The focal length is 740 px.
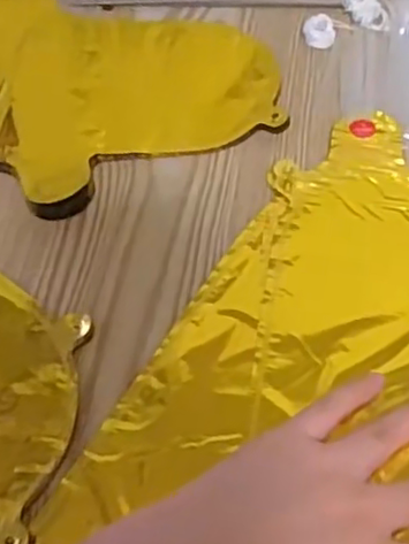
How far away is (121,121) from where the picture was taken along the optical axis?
0.46 metres

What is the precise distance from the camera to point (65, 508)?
0.35 meters

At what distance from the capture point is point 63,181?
0.43 meters

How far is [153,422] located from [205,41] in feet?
0.86

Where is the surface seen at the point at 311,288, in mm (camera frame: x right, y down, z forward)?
(57, 8, 396)

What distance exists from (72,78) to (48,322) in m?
0.17

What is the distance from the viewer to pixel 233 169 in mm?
440

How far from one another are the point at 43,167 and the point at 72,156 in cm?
1.8

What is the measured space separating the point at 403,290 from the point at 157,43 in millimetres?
239

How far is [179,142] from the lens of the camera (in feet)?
1.48

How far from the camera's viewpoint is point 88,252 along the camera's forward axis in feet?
1.38

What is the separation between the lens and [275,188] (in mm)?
427

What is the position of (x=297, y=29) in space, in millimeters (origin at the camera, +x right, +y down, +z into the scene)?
(64, -166, 494)

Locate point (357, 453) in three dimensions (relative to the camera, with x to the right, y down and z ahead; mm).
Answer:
(69, 81, 336)

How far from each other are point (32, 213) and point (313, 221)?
16.1 cm

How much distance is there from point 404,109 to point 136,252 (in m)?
0.19

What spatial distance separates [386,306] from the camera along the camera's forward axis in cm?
39.0

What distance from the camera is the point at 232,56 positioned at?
48.3 cm
